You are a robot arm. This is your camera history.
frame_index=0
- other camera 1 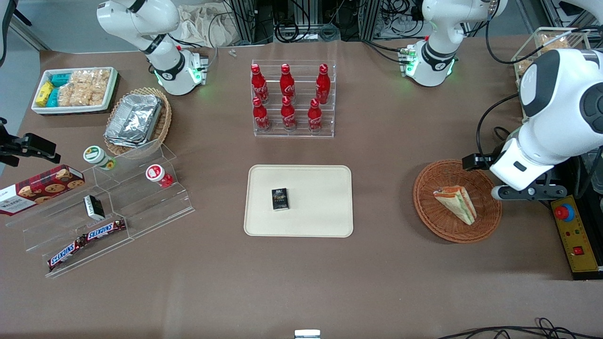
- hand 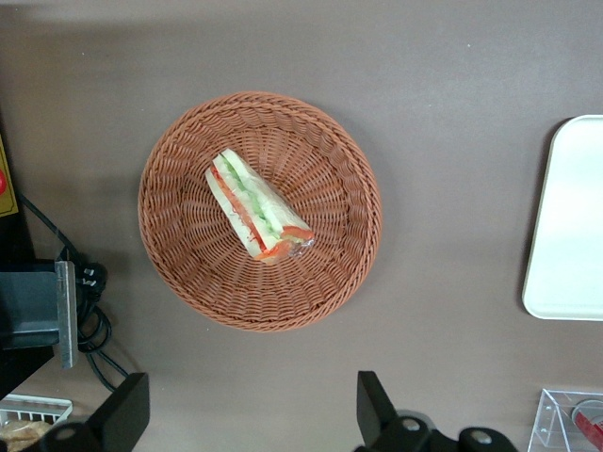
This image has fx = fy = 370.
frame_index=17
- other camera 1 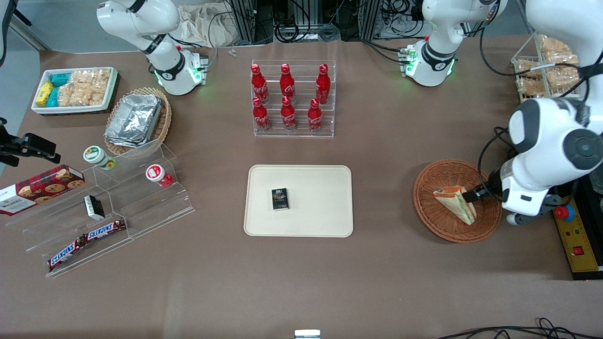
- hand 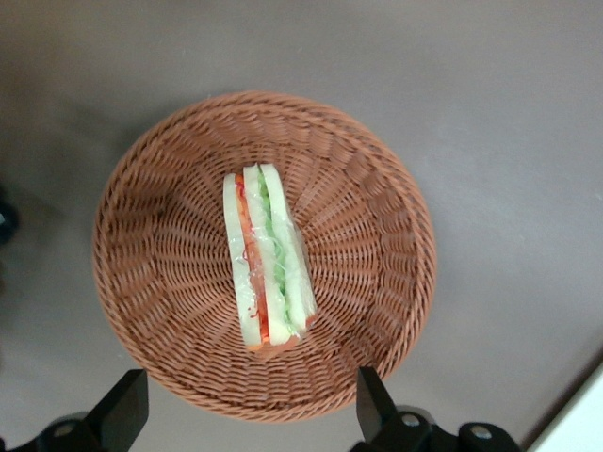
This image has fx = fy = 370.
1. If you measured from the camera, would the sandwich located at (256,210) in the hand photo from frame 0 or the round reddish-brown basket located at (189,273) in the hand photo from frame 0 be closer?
The sandwich
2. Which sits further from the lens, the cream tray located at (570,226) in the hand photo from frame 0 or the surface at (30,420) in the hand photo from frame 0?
The surface at (30,420) in the hand photo from frame 0
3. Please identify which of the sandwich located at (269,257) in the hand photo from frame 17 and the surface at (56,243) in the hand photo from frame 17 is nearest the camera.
The sandwich located at (269,257) in the hand photo from frame 17
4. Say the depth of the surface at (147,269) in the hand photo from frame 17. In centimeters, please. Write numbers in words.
Thirty-five centimetres
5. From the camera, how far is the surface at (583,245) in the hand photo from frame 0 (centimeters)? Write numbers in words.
Forty-seven centimetres
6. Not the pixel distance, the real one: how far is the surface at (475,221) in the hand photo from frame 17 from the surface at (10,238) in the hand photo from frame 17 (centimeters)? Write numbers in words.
Forty-five centimetres
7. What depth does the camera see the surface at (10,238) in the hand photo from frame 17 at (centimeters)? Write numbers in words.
Thirty-six centimetres
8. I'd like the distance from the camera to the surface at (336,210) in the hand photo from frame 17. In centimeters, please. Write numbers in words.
Thirty-three centimetres
